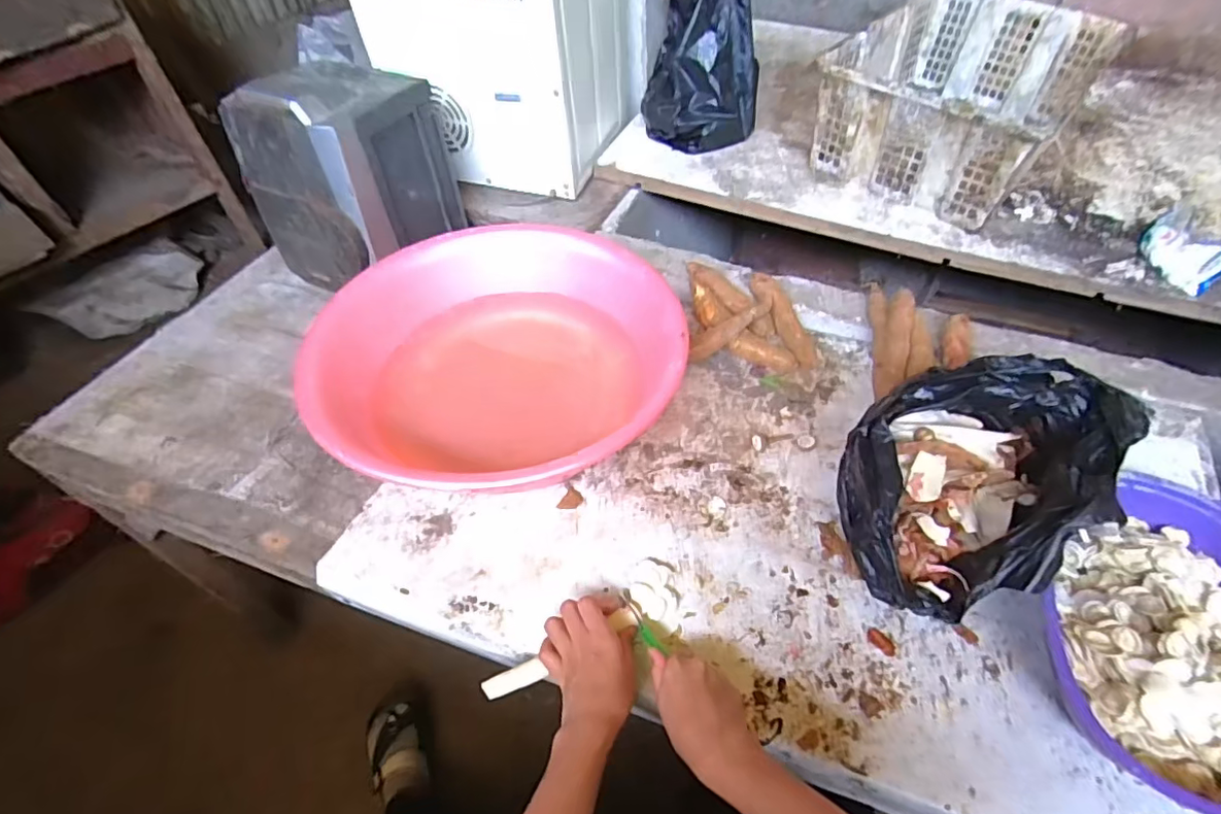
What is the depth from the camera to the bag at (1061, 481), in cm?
58.1
